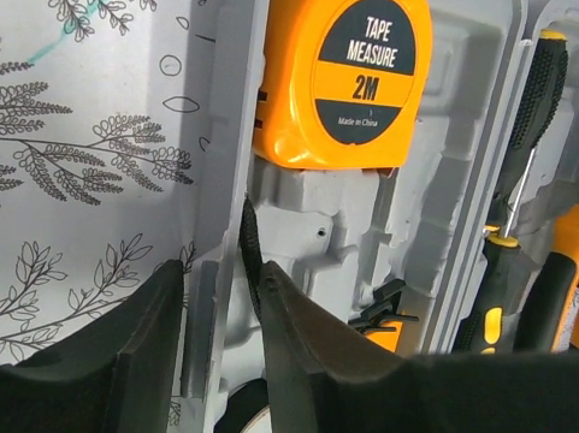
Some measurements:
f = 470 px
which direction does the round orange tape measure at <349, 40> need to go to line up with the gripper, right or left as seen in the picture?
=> left
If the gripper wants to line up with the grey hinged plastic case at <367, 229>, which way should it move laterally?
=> right
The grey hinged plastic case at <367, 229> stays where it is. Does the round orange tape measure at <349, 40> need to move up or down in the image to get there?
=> down
